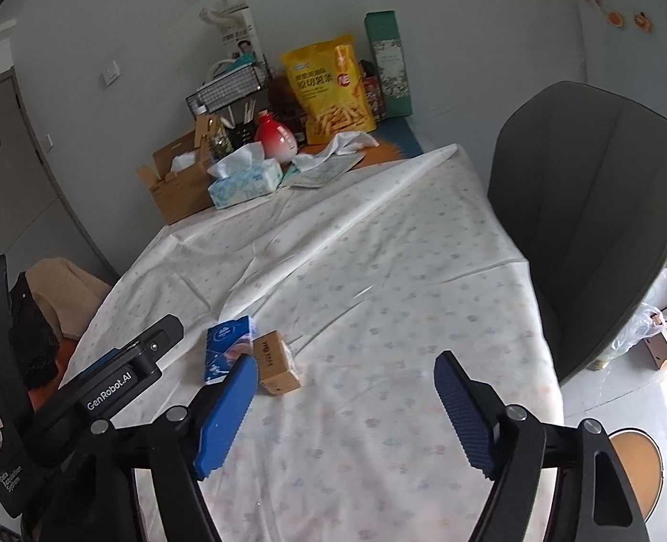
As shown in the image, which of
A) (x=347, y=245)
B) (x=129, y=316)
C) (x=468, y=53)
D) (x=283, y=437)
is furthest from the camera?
(x=468, y=53)

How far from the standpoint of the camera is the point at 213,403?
0.261ft

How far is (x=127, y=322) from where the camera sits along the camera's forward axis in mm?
391

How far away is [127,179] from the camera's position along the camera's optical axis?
1092 mm

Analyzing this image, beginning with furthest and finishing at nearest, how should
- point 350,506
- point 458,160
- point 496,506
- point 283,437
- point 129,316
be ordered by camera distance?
point 458,160, point 129,316, point 283,437, point 350,506, point 496,506

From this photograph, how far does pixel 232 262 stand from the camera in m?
0.414

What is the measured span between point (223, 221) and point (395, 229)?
342 millimetres

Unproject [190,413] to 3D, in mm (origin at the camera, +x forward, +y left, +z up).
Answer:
(74, 44, -43)

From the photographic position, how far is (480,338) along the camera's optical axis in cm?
22.2

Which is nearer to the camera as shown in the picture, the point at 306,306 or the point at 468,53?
the point at 306,306

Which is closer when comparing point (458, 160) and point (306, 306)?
point (306, 306)

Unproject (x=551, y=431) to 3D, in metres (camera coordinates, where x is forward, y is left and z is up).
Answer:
(0.059, -0.064, -0.047)

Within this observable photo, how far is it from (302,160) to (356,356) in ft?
1.608

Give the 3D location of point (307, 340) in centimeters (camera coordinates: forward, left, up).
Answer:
(27.4, 2.5, -6.6)

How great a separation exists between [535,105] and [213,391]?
705 mm

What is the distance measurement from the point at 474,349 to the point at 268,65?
1003 mm

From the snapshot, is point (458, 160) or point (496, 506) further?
point (458, 160)

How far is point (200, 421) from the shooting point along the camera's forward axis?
7.1 cm

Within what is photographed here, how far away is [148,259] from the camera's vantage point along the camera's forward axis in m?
0.510

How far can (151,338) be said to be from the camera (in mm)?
146

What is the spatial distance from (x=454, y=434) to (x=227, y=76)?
3.164 ft

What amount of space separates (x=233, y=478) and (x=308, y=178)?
1.683 feet

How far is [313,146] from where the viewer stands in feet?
2.486
